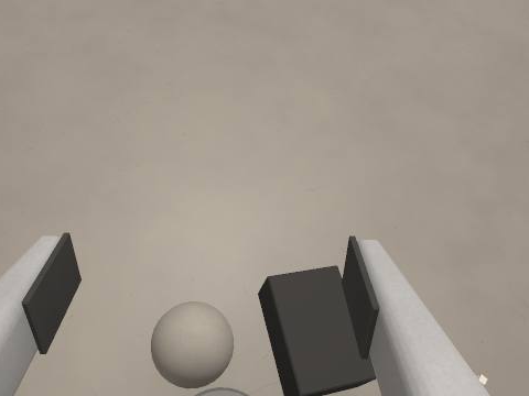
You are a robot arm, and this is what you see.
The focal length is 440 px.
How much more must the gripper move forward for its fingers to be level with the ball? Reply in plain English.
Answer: 4.5 cm ahead.
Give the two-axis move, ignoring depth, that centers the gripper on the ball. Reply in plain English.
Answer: Shift it 1.5 cm to the left and 9.1 cm down.
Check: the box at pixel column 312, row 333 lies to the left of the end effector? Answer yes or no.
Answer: No.
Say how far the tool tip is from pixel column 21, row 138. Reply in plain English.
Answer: Looks like 24.0 cm.
